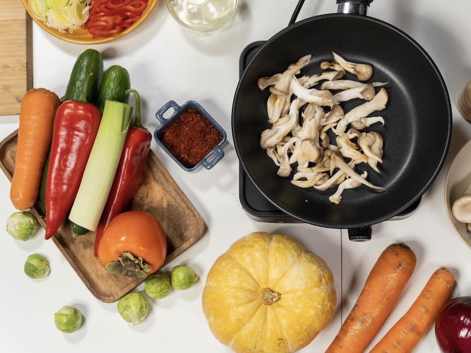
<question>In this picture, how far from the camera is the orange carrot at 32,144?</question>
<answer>825 mm, roughly.</answer>
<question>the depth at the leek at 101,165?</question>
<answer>The camera is 805 mm from the leek at 101,165.</answer>
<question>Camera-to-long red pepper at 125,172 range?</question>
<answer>The depth is 819 mm.</answer>
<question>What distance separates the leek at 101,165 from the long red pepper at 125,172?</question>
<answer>That's roughly 31 mm.</answer>
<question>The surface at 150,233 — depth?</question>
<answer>Roughly 797 mm.</answer>
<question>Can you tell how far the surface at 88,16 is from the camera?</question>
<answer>Somewhere near 855 mm.</answer>
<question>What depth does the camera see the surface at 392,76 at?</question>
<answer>849 mm from the camera.</answer>
